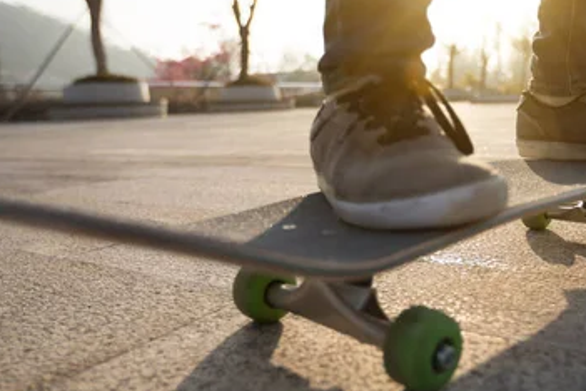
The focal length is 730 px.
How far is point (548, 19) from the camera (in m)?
1.083
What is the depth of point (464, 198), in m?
0.595
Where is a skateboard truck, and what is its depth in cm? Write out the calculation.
Location: (361, 321)
Endpoints: (236, 276), (459, 358)
Size in pixels = √((459 - 236)² + (358 - 276)²) = 238 px
True size ≈ 19.3 cm
Distance from the camera = focal length · true size / size in pixels = 730 · 19.3 / 238 = 59.2 cm
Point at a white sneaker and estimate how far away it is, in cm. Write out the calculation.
Location: (399, 159)
Endpoints: (316, 117), (503, 208)
Size in pixels = √((503 - 316)² + (208 - 117)²) = 208 px
True size ≈ 18.3 cm
Distance from the camera = focal length · true size / size in pixels = 730 · 18.3 / 208 = 64.2 cm
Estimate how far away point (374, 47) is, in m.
0.725
